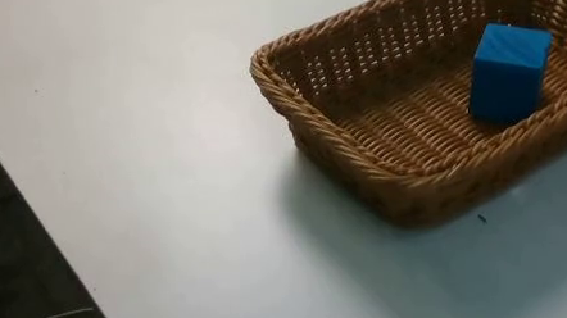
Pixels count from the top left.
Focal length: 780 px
I'm curious how long the cube near [509, 69] is. (Unit: centimetres) Answer in JSON. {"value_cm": 7.3}
Tell me if the cube near [509, 69] is wider than 11 cm. Answer in JSON. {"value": false}
Tell me how far into the scene the basket near [467, 85] sits, measured from the camera. (Unit: centimetres) Answer in JSON. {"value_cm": 64.2}
